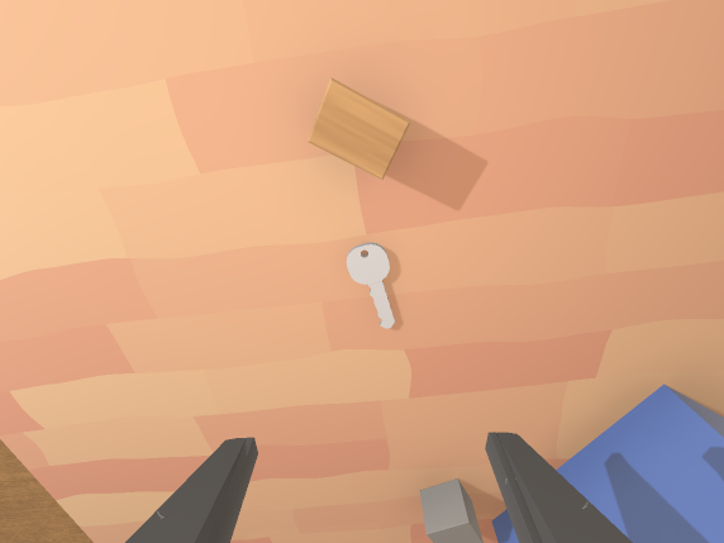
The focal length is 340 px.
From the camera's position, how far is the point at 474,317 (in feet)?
0.602

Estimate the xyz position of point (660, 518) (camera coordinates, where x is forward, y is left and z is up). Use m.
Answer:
(0.171, -0.161, -0.134)

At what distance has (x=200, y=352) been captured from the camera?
0.641 ft

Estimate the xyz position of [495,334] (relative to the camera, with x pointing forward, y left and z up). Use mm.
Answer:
(188, -76, -37)

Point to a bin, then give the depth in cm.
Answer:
(701, 515), 15.7 cm

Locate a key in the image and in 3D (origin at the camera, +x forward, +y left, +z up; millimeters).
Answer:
(372,276), at (171, -6, -4)

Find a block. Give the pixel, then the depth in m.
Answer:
[357,129], 0.129 m

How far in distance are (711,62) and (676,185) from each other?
4.7 cm

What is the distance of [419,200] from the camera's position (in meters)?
0.159

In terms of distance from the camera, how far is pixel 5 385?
0.680 feet

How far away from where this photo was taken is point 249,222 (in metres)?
0.164

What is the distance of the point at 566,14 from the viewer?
0.428ft

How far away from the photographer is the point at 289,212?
16.2 centimetres

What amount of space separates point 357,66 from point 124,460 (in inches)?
11.24

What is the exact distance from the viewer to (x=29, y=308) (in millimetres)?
185
